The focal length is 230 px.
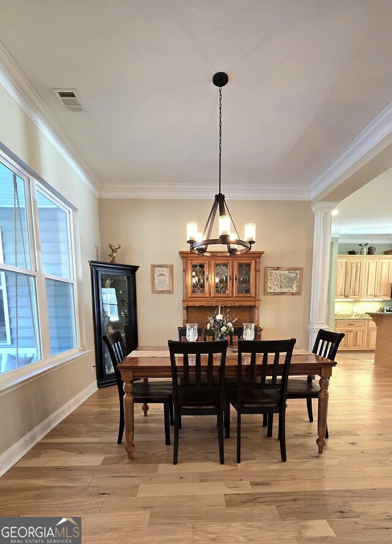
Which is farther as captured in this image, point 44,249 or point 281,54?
point 44,249

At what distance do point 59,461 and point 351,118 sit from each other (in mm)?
3960

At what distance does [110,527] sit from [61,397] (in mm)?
1466

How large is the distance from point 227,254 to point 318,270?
2.07 metres

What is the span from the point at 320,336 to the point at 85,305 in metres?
2.87

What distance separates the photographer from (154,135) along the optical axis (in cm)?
245

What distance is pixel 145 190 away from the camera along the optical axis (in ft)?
12.1

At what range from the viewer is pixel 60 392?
7.89 feet

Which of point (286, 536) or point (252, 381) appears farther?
point (252, 381)

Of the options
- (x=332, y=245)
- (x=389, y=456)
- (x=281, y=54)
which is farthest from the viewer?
(x=332, y=245)

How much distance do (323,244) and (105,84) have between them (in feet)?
11.5

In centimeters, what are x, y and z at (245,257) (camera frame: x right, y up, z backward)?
(76, 22, -349)

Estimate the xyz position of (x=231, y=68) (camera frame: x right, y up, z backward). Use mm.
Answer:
(260, 1500, -1685)

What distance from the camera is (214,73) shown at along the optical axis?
1.72m

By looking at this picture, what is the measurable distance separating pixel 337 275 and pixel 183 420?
530 cm

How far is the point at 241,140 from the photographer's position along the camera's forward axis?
2541mm

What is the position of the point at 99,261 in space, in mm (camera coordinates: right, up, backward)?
(-1340, 140, -3166)

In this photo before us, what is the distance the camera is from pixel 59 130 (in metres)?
2.35

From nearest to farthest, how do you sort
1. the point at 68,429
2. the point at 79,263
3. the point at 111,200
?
1. the point at 68,429
2. the point at 79,263
3. the point at 111,200

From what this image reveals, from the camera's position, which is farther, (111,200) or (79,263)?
(111,200)

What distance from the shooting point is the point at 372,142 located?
7.68 ft

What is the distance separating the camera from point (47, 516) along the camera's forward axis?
4.48 ft

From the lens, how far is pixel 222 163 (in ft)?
9.93
